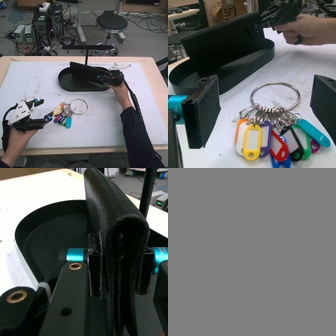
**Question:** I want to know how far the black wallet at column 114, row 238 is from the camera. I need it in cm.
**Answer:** 6.6

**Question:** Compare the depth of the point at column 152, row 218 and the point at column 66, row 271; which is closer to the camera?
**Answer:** point at column 66, row 271

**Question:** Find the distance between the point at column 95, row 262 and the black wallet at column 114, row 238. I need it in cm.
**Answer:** 2.2

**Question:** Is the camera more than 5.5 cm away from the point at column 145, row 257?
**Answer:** Yep

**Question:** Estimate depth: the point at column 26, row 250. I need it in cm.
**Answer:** 23.3

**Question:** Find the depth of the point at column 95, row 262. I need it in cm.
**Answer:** 8.4

